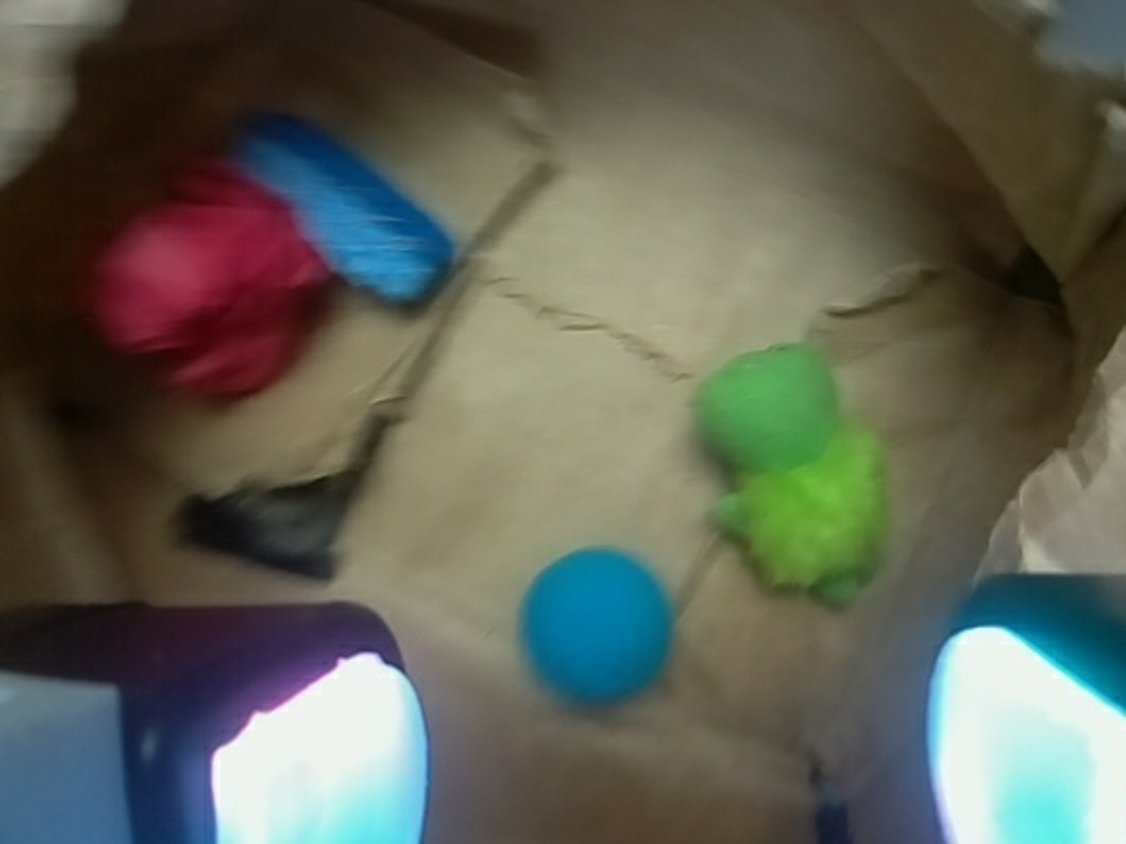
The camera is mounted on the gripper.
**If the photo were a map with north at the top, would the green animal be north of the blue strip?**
no

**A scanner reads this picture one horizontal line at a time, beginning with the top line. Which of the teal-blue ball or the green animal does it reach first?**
the green animal

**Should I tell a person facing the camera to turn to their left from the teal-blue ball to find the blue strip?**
no

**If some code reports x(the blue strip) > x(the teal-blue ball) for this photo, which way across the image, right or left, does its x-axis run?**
left

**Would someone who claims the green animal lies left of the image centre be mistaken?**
yes

